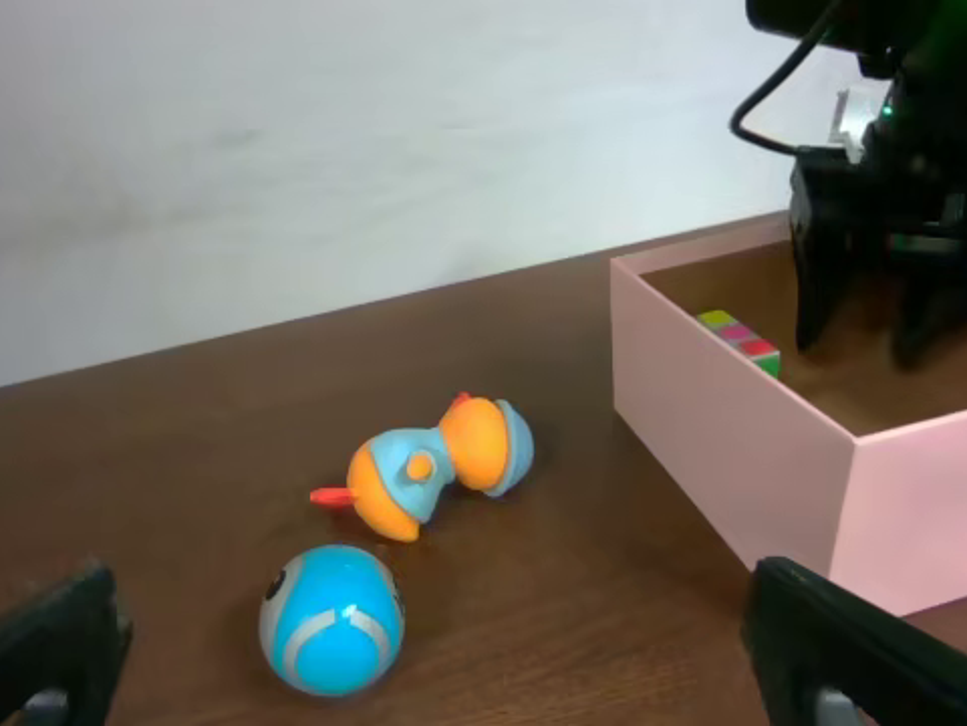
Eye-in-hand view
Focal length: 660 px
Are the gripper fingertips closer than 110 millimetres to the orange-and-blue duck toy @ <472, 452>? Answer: No.
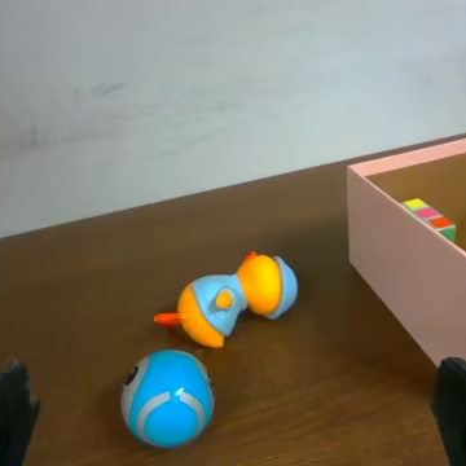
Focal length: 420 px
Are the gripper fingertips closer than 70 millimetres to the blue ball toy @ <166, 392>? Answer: No.
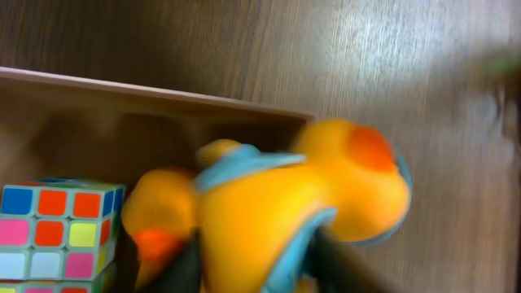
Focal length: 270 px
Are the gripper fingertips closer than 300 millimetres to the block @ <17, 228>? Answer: Yes.
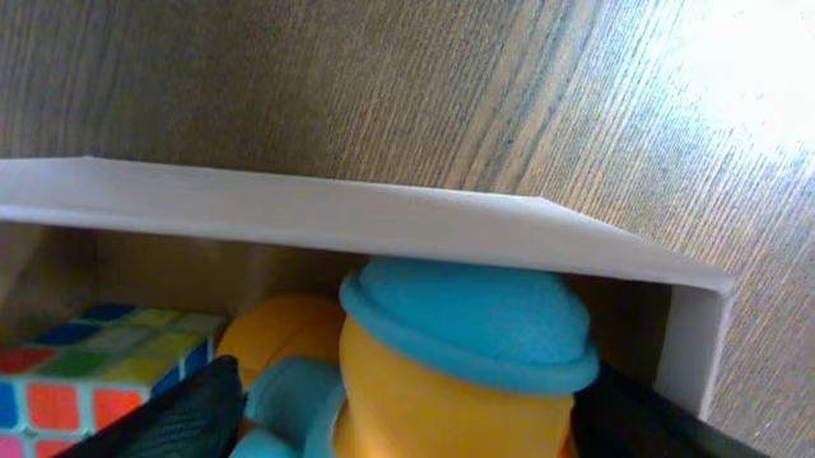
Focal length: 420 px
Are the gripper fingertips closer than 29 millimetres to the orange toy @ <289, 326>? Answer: No.
